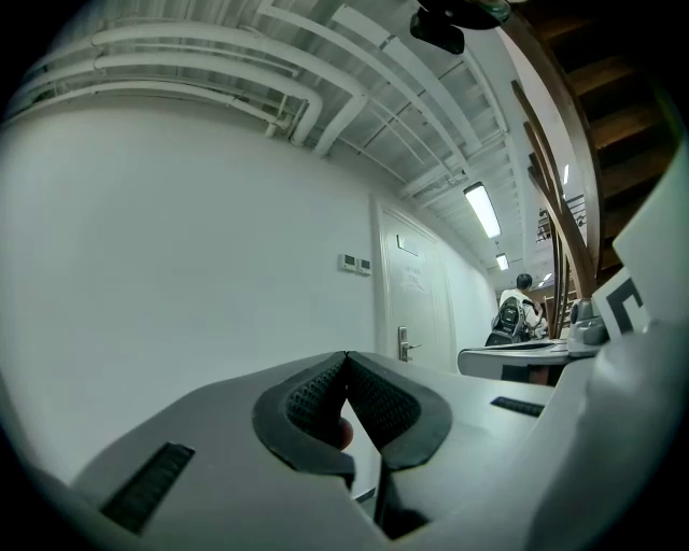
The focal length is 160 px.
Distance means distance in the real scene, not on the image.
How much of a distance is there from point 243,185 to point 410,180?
156.2 centimetres

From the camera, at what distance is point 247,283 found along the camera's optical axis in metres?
0.57

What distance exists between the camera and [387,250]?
1160 millimetres

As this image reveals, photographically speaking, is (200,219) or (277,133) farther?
(277,133)

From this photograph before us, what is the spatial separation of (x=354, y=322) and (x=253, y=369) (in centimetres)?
51.5

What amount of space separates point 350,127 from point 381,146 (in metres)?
0.35

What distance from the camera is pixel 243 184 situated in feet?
2.08

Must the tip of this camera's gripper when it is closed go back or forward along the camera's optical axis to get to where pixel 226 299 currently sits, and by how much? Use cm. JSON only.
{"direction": "forward", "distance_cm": 40.2}

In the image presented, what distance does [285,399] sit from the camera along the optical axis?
0.05 metres

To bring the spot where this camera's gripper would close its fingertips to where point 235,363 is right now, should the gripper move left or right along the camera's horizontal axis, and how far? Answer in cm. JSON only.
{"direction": "left", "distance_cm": 40.2}

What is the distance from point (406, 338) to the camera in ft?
3.44

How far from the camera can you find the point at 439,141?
110.5cm

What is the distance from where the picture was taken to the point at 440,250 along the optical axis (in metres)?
1.88

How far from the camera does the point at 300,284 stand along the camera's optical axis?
27.70 inches

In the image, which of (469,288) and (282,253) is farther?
(469,288)

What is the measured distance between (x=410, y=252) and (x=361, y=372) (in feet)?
4.70

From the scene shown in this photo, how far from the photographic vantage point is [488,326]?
122.74 inches

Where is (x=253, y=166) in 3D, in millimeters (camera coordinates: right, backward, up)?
(-477, -681, 563)

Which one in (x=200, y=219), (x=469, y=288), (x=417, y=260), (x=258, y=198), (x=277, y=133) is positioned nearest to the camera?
(x=200, y=219)

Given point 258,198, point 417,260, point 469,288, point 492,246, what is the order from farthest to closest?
point 492,246 → point 469,288 → point 417,260 → point 258,198

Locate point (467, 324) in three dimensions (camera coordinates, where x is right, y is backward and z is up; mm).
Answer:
(1785, -2007, -727)

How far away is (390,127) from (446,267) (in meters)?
1.66

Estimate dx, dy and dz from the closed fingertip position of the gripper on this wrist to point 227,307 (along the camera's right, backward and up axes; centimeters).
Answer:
(-43.6, -39.8, -6.3)

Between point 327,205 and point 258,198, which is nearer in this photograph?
point 258,198

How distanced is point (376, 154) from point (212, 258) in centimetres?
159.0

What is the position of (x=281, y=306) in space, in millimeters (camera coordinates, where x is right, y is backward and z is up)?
(-262, -629, -127)

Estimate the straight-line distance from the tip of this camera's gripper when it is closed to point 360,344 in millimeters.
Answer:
775
